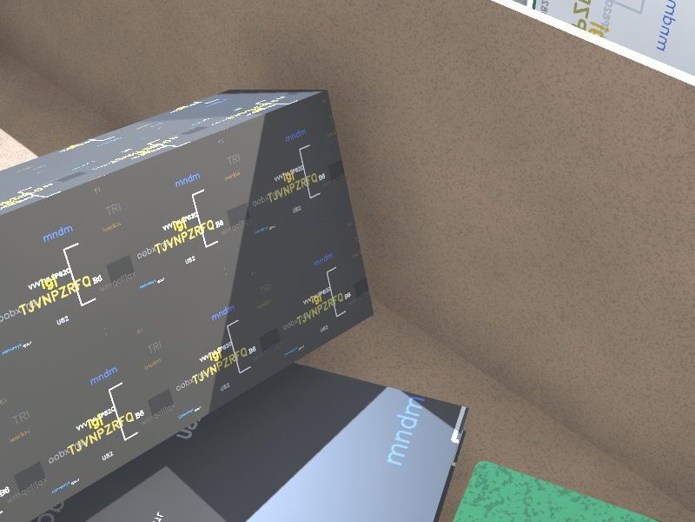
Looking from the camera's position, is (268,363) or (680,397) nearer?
(680,397)

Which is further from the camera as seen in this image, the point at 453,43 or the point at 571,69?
the point at 453,43

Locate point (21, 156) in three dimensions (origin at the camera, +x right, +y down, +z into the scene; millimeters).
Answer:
(-177, -57, 531)

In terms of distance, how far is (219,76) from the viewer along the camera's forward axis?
0.45 meters

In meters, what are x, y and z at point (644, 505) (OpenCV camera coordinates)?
(0.112, 0.092, 0.369)

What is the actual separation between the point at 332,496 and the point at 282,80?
0.570 ft

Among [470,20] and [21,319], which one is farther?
[470,20]

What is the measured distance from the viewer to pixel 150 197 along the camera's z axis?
32.8cm

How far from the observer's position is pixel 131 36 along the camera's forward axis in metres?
0.49

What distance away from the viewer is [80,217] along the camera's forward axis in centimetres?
31.1

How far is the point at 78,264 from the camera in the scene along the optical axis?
31.3 cm

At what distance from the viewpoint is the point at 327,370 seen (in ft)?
1.37

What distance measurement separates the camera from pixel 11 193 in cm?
31.7

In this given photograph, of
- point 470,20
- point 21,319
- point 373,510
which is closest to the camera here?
point 21,319

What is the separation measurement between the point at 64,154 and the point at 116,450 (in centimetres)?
11.0

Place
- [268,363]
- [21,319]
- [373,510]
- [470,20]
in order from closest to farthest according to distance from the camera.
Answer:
[21,319]
[470,20]
[373,510]
[268,363]

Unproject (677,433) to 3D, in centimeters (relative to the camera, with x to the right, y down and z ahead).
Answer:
(11.8, 6.2, 35.1)

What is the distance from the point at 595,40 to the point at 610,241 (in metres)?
0.07

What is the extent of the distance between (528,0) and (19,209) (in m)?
0.21

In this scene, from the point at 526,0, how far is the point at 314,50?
0.09 m

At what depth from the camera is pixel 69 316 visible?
0.31 metres

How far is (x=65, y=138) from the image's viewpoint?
54.2 centimetres

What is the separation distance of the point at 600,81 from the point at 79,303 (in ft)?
0.58
